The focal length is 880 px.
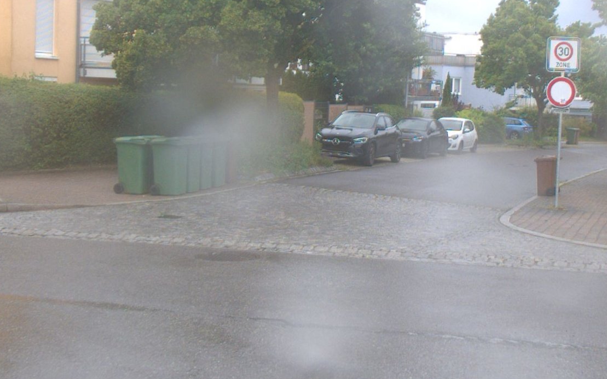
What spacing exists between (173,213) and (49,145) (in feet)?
26.8

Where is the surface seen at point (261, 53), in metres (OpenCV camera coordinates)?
(-0.92, -2.88, 19.50)

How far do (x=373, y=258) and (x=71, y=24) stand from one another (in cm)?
2104

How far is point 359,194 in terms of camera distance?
19.0m

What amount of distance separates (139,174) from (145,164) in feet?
0.71

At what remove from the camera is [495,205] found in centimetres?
1839

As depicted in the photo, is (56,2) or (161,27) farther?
(56,2)

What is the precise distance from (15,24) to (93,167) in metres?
7.30

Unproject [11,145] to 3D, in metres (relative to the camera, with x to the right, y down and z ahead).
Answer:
(-6.94, -1.00, 21.08)

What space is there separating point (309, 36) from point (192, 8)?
4.78m

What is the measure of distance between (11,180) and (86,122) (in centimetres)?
256

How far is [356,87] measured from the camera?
131 ft

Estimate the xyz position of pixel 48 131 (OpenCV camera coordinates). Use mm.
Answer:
(-6138, -1332, 21356)

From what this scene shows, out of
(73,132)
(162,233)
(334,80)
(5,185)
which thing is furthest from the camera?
(334,80)

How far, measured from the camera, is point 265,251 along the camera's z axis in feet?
36.8

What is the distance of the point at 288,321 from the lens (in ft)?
24.0

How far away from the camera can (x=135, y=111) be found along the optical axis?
22517 millimetres

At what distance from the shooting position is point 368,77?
3874cm

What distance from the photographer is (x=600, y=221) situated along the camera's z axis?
15.8 m

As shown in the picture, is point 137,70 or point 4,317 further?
point 137,70

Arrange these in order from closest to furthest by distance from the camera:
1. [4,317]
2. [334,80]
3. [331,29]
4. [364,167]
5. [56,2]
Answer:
[4,317], [331,29], [364,167], [56,2], [334,80]

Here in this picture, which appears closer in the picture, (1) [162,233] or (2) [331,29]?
(1) [162,233]

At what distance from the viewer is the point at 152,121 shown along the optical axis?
2296 centimetres
